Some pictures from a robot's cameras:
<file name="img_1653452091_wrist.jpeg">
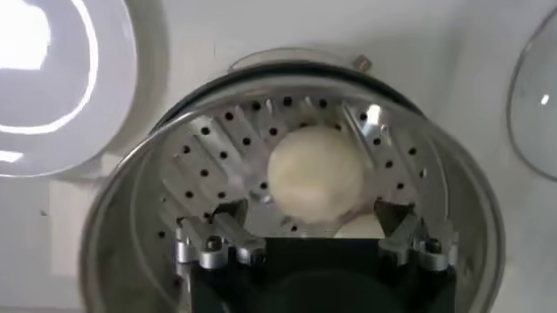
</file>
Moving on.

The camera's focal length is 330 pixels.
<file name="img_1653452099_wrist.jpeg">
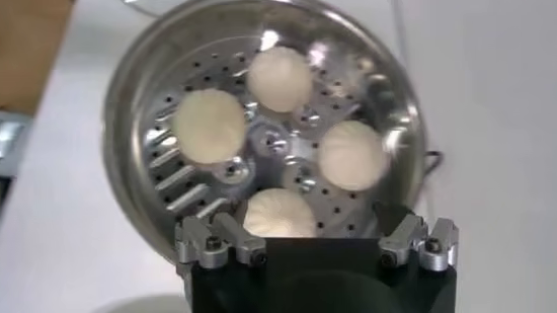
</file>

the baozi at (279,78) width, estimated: 7.5 centimeters.
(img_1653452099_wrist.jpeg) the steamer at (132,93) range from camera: 31.6 centimeters.
